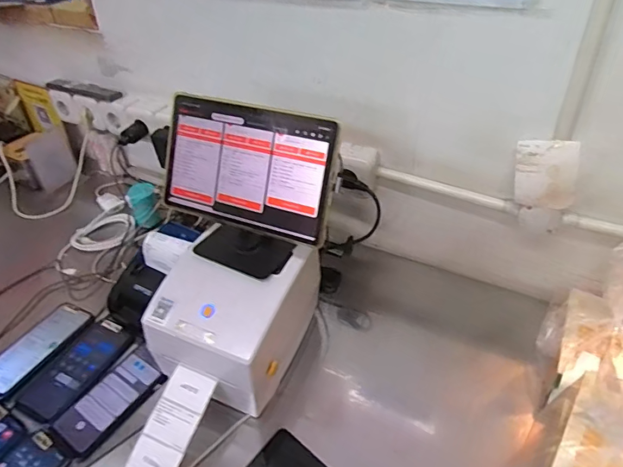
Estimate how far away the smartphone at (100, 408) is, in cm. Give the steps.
Edges: (62, 447), (154, 361)
True span parallel to the image plane ≈ 17.9 cm
Span in the image = √((154 - 62)² + (447 - 361)²) = 126 px
Focal length ≈ 430 px
Distance = focal length × true span / span in the image = 430 × 17.9 / 126 = 61.1 cm
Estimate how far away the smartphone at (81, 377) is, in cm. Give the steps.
Edges: (26, 414), (121, 328)
True span parallel to the image plane ≈ 19.5 cm
Span in the image = √((121 - 26)² + (414 - 328)²) = 128 px
Distance = focal length × true span / span in the image = 430 × 19.5 / 128 = 65.5 cm
